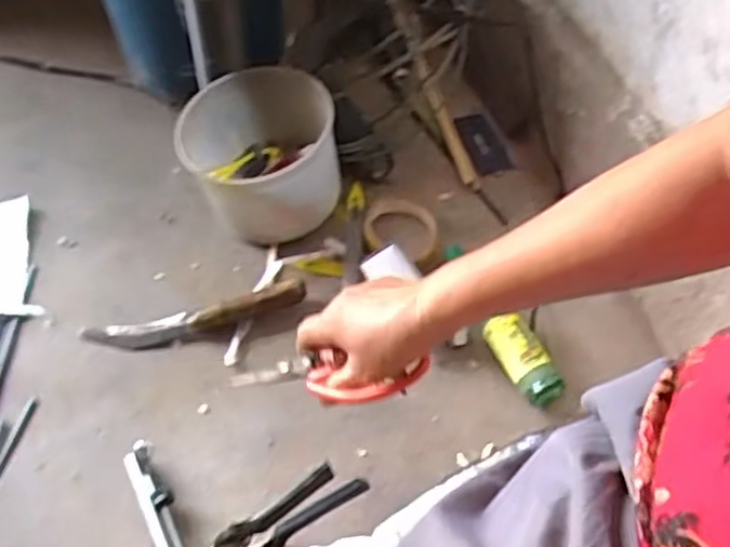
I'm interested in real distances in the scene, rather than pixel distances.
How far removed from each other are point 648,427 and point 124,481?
0.501 m

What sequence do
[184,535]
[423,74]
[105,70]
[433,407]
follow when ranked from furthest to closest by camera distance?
[105,70]
[423,74]
[433,407]
[184,535]

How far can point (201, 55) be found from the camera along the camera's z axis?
820 mm

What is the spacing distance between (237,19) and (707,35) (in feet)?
1.390

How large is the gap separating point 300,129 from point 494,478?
597mm

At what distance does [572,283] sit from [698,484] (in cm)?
18.5

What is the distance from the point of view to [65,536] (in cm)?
66.2

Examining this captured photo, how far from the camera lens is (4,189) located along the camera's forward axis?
894 millimetres

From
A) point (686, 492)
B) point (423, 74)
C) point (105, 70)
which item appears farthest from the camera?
point (105, 70)

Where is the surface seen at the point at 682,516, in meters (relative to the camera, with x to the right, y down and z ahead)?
(0.123, 0.094, 0.295)

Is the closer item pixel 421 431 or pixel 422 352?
pixel 422 352

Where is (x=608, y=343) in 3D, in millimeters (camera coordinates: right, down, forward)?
(231, 67, 733)

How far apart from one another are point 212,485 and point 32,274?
12.79 inches

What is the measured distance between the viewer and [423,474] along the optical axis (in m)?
0.705

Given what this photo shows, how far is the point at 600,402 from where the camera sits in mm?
409

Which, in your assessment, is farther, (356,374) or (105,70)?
(105,70)

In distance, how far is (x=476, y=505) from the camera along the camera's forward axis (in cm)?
39.5

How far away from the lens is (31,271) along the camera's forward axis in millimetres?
829

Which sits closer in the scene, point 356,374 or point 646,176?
point 646,176

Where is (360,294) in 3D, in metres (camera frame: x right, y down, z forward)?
(-0.003, 0.016, 0.549)

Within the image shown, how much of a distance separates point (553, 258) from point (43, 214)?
2.115 feet

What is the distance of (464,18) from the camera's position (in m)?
0.858

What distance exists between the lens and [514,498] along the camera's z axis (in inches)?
14.73
